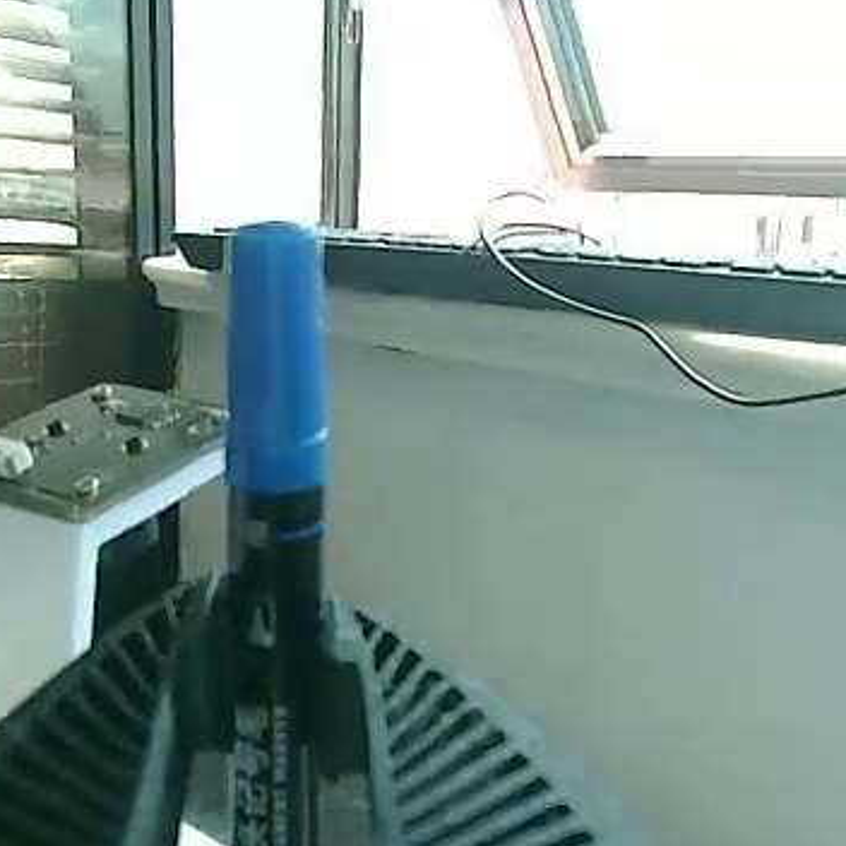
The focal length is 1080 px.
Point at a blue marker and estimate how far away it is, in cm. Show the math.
Location: (275, 258)
Edge pixels: (231, 604), (323, 604)
Size in pixels = 323 - 231 = 92 px
Actual size ≈ 1.0 cm
Depth = focal length * actual size / size in pixels = 1080 * 1.0 / 92 = 11.7 cm
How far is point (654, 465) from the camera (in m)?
0.50
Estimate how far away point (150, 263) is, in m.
0.72
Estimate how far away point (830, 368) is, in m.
0.40
